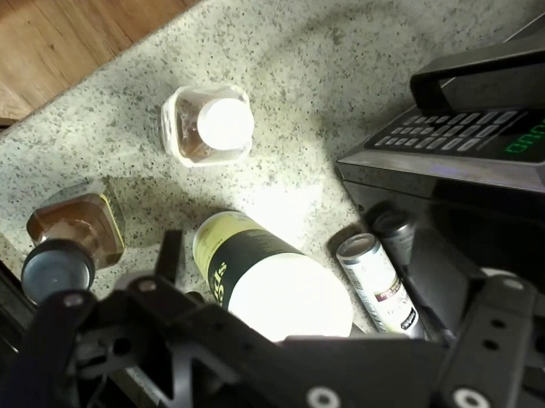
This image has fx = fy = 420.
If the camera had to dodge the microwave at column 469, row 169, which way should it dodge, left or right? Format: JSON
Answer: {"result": "left"}
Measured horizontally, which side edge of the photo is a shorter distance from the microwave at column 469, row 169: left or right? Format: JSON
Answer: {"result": "right"}
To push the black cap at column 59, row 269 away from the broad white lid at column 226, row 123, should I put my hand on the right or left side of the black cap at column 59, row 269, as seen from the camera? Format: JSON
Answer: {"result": "right"}
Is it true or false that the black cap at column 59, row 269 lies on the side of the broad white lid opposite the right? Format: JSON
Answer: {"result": "true"}
